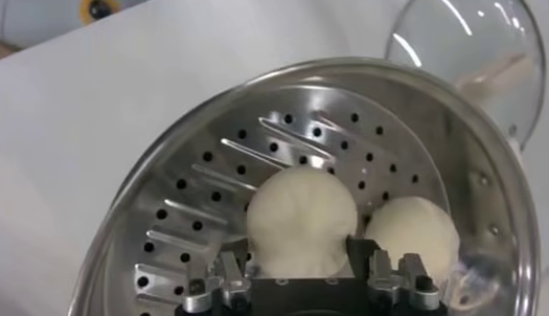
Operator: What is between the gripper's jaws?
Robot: A white steamed bun
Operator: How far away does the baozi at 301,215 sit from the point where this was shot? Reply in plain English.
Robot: The image puts the baozi at 301,215 at a depth of 23.2 cm.
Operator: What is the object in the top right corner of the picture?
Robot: It is a clear glass lid with a metal rim.
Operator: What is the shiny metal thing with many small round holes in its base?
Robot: A steamer pot
